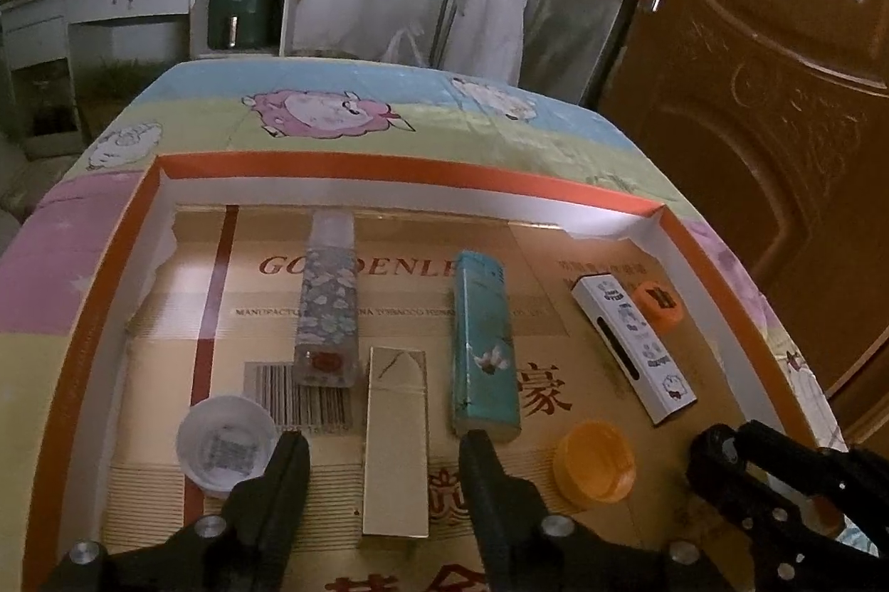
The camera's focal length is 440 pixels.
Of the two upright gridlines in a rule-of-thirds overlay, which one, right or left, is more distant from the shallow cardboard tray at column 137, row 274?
right
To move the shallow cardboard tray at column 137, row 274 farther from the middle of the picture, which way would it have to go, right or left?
left
